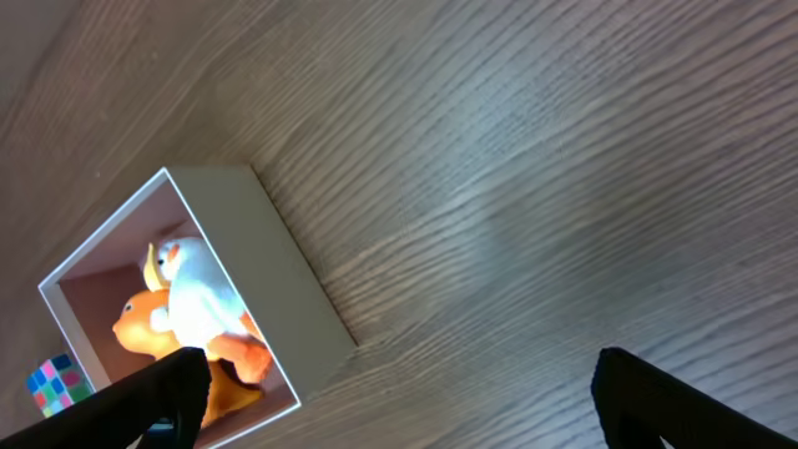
> Question for the scene: gripper goes 0.1 metres ahead in its facing direction — is the orange toy at (140, 338) still beyond it?
yes
> In which lateral direction, left or right, does the orange toy at (140, 338) sit relative to the gripper?
left
